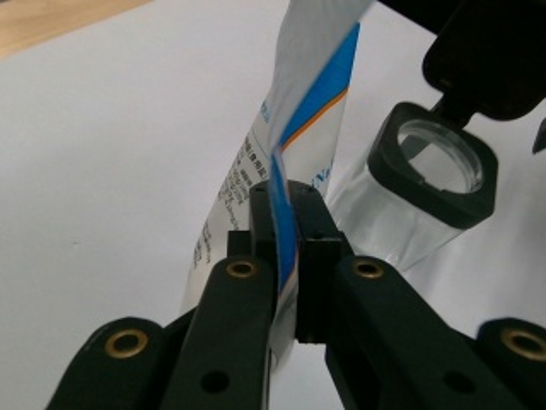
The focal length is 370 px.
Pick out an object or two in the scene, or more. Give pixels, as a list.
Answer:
- thin blue-edged pouch (306, 110)

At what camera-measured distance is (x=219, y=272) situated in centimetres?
7.5

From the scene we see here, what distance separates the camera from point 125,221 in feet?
0.747

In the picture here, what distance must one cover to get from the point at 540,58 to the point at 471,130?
0.629 feet

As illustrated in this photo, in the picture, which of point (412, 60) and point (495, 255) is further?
point (412, 60)

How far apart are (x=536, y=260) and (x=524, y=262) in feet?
0.050

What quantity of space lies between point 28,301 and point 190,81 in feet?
0.714

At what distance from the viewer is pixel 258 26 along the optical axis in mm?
405

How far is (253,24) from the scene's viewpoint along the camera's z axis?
1.326 feet

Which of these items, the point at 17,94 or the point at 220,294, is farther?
the point at 17,94

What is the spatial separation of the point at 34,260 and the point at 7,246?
1.7cm

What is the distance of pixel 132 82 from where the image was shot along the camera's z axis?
0.980ft

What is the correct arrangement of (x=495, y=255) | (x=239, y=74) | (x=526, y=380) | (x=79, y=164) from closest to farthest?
(x=526, y=380) → (x=79, y=164) → (x=495, y=255) → (x=239, y=74)

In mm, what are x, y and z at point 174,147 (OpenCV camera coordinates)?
(-74, -43, 274)

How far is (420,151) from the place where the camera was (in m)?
0.248

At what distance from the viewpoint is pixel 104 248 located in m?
0.214

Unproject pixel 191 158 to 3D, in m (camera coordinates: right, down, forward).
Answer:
(-0.061, -0.035, 0.273)

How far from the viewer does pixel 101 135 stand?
259 millimetres
